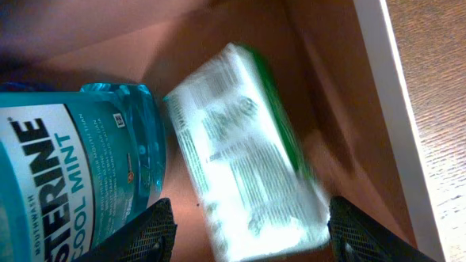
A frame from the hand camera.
Query: Before grasping the teal mouthwash bottle at 83,139, what lateral and vertical alignment move is needed (cm)? Answer in a sentence.
Result: You'd go 5.0 centimetres to the left and 3.3 centimetres up.
